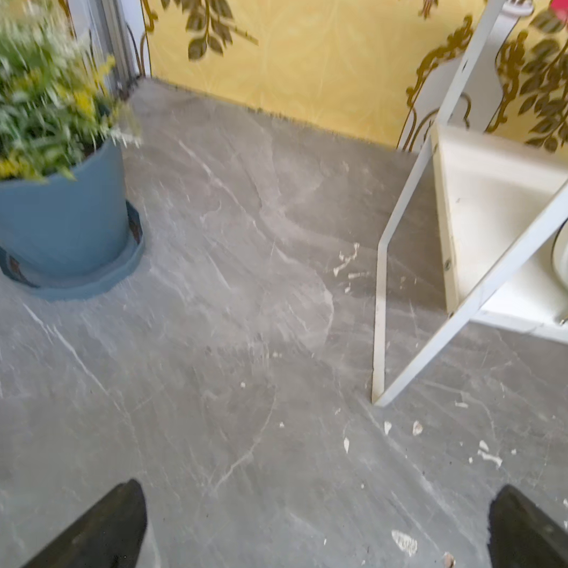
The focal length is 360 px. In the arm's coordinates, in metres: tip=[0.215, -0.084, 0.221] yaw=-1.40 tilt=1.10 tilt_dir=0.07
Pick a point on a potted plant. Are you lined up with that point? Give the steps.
Potted plant: pixel (42, 173)
Going straight down, the gripper lands at: (252, 552)
Offset right in the image: about -0.177 m
Offset up in the image: about 0.207 m
Image right, in the arm's axes = (cos(yaw), sin(yaw)) = (cos(-1.40), sin(-1.40)) = (0.170, -0.985)
Image up, in the arm's axes = (-sin(yaw), cos(yaw)) = (0.985, 0.170)
Move = offset right * image right + offset up * image up = -0.177 * (0.170, -0.985) + 0.207 * (0.985, 0.170) = (0.174, 0.210) m
New position = tip + move = (0.215, -0.084) + (0.174, 0.210) = (0.389, 0.126) m
Length of the move = sqrt(0.174^2 + 0.210^2) = 0.273 m
Lined up (within 0.02 m)? 0.273 >= 0.02, so no
